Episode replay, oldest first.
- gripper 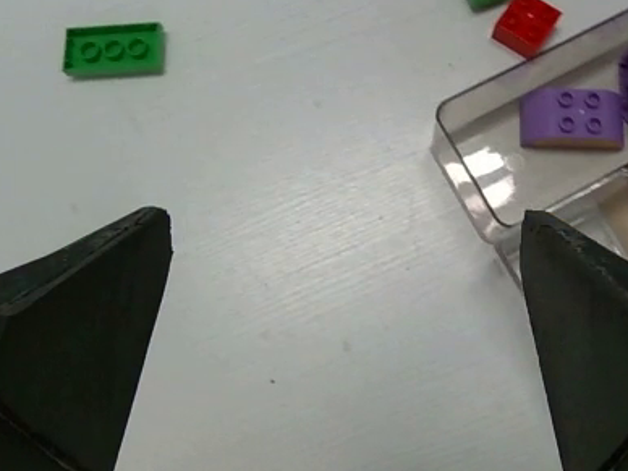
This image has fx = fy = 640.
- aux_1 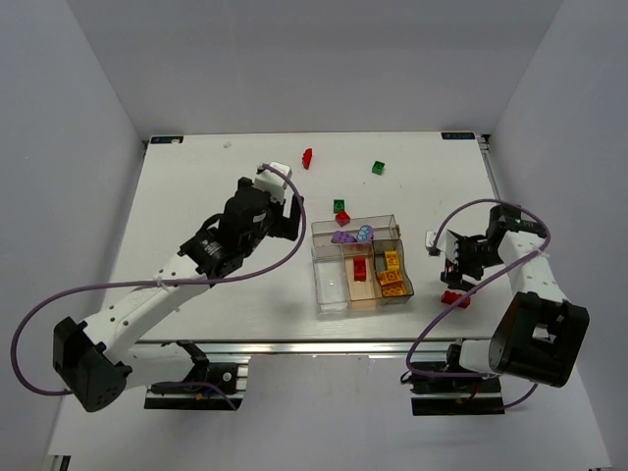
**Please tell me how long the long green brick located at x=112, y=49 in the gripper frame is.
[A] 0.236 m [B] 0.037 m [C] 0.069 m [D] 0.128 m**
C

